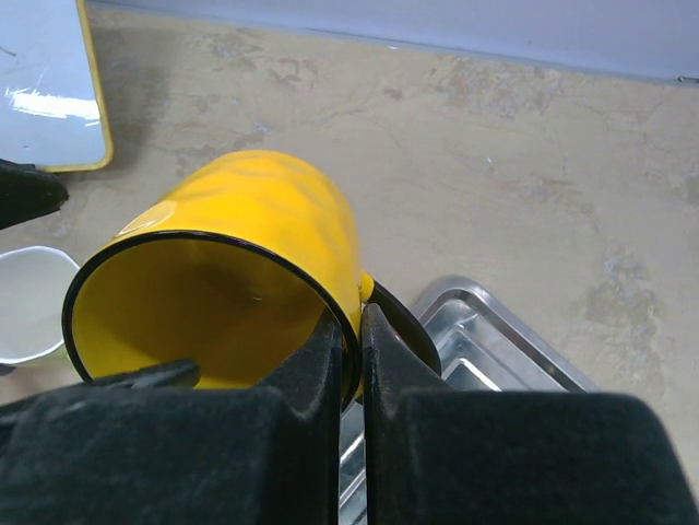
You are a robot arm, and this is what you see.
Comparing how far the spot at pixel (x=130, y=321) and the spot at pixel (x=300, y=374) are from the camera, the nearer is the spot at pixel (x=300, y=374).
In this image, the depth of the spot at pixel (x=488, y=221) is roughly forty-six centimetres.
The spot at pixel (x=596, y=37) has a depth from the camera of fifty-one centimetres.
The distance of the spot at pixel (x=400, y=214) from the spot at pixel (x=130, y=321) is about thirty-four centimetres.
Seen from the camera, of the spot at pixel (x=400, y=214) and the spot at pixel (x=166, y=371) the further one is the spot at pixel (x=400, y=214).
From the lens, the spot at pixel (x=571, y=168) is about forty-nine centimetres away.
